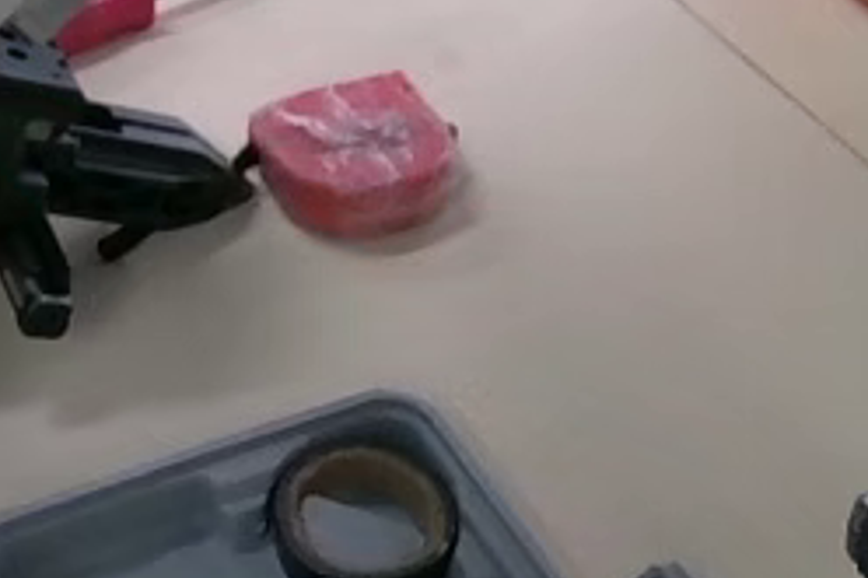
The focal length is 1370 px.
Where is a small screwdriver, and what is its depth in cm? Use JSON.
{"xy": [138, 5], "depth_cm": 48.0}
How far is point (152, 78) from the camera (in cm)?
46.6
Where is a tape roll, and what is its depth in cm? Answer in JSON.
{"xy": [341, 471], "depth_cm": 33.0}
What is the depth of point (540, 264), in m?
0.398
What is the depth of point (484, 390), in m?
0.362
